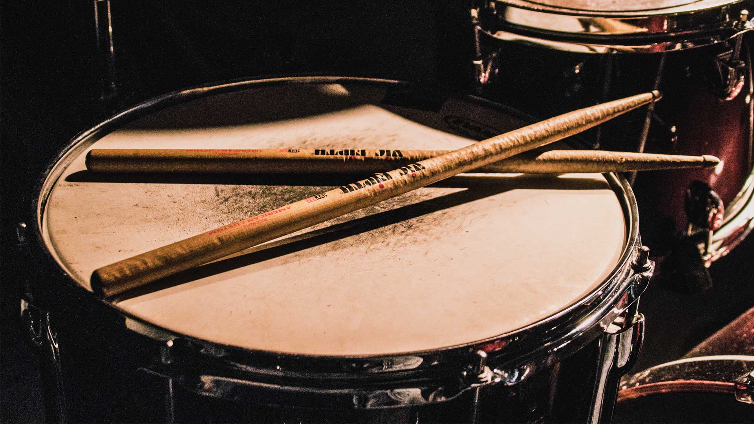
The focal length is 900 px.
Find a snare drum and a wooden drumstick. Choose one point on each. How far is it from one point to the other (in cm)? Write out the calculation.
Snare drum: pixel (336, 280), depth ≈ 51.4 cm
Wooden drumstick: pixel (363, 162), depth ≈ 59.6 cm
Gap in the image plane ≈ 7.3 cm
Depth gap = 59.6 − 51.4 = 8.2 cm
Total distance = √(gap in the image plane² + depth gap²) = √(7.3² + 8.2²) = 11.0 cm
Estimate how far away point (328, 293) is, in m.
0.504
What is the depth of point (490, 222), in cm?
57.1
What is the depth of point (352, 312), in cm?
49.0
